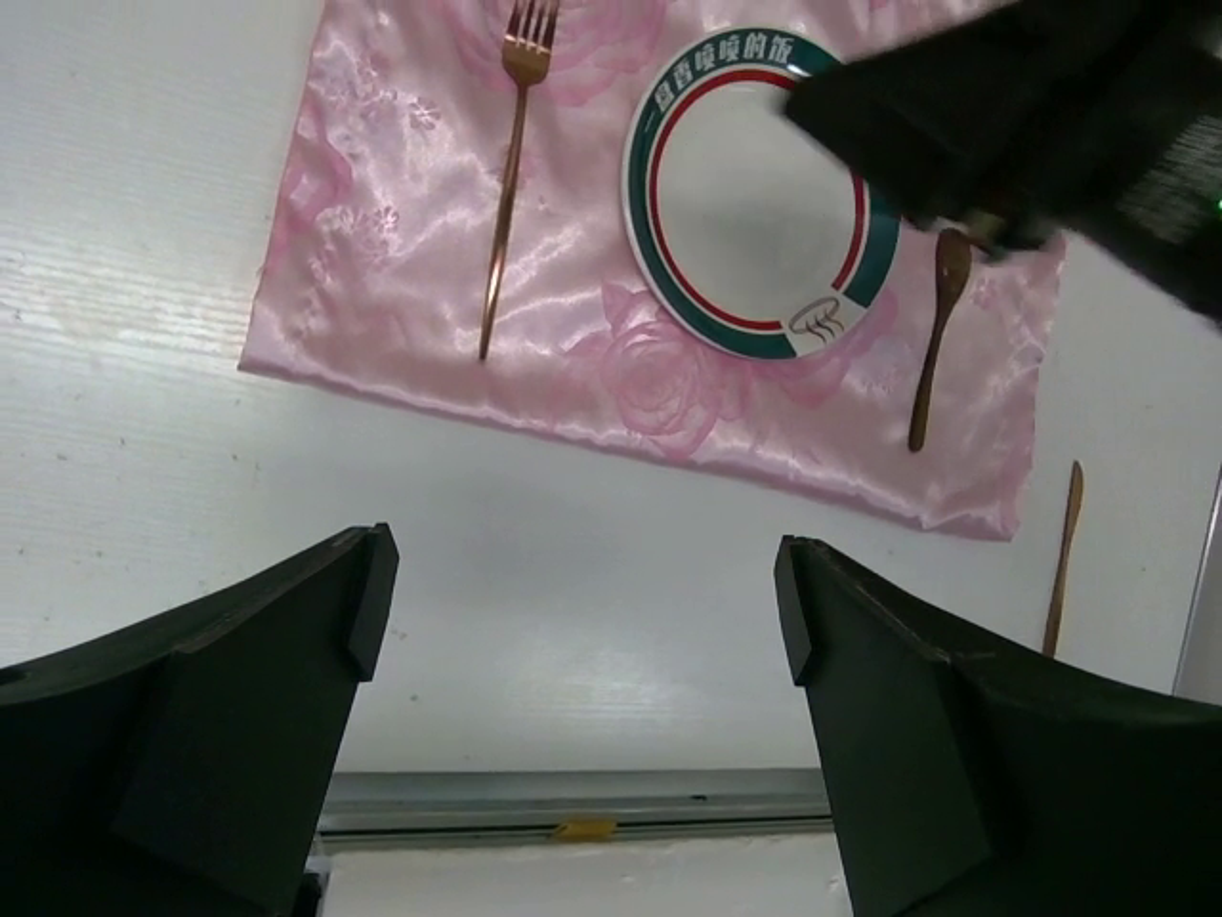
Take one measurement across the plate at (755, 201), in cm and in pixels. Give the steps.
Real size ≈ 19.9 cm
Opposite edges: (690, 46), (812, 351)
Apparent size = sqrt((812 - 690)^2 + (351 - 46)^2) = 328 px
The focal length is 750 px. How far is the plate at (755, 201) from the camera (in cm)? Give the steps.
Depth = focal length * real size / apparent size = 750 * 19.9 / 328 = 45.5 cm
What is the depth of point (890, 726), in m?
0.096
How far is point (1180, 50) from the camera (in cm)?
20.2
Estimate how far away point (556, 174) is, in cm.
42.7
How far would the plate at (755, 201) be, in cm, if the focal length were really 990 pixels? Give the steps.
Depth = focal length * real size / apparent size = 990 * 19.9 / 328 = 60.1 cm
